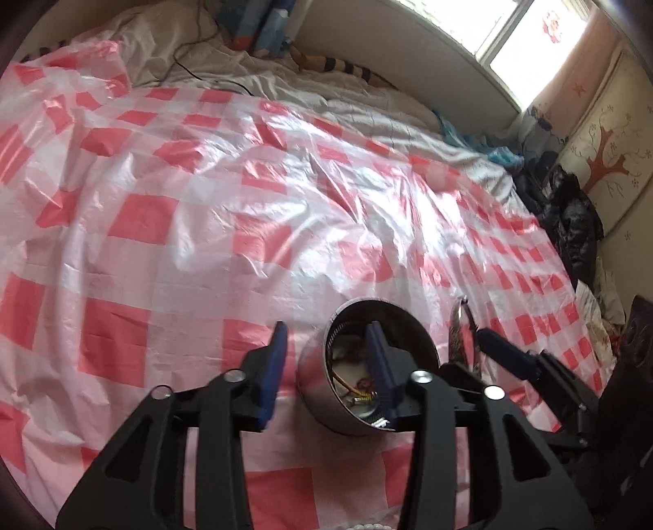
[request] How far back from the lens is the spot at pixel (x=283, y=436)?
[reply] 13.9 centimetres
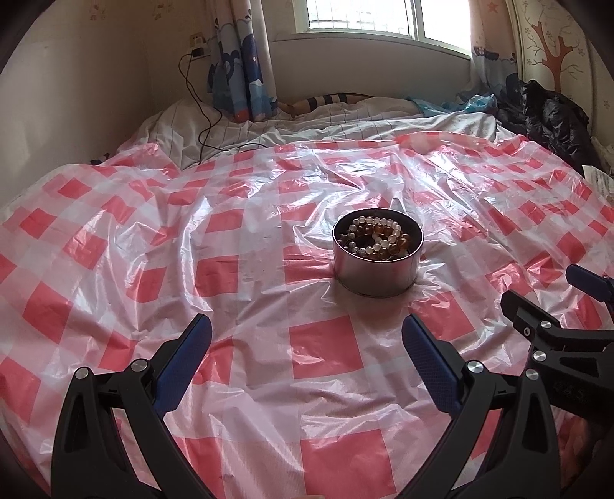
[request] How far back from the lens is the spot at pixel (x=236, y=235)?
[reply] 31.5 centimetres
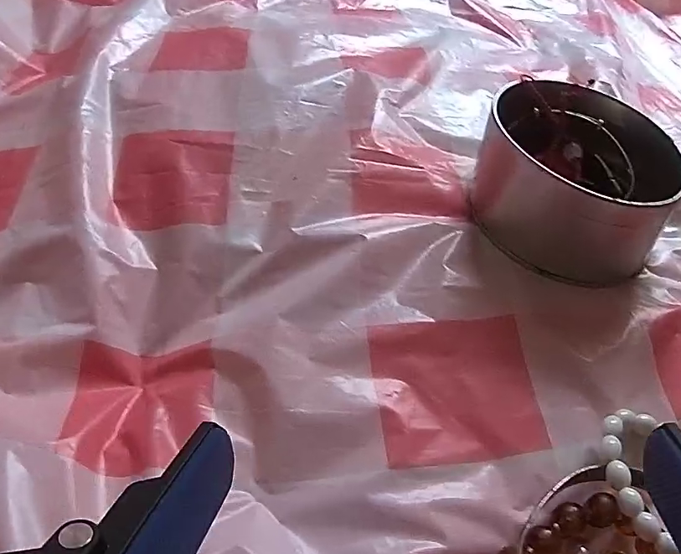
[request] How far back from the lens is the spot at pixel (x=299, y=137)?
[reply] 24.3 centimetres
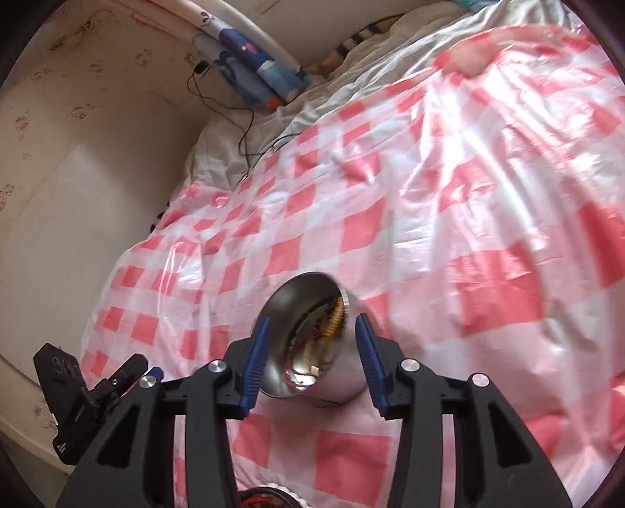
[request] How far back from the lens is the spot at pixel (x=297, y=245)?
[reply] 29.7 centimetres
